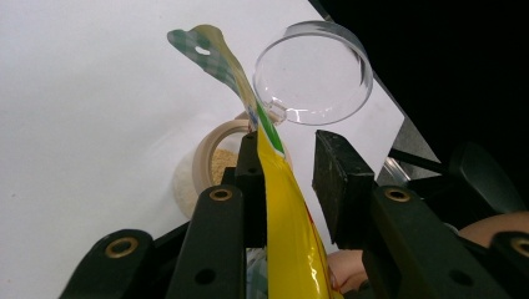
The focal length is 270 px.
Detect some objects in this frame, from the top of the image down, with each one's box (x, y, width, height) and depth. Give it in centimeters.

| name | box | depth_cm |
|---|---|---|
| clear round lid | [253, 21, 120, 104] | 18.7 |
| black chair | [389, 142, 139, 87] | 36.0 |

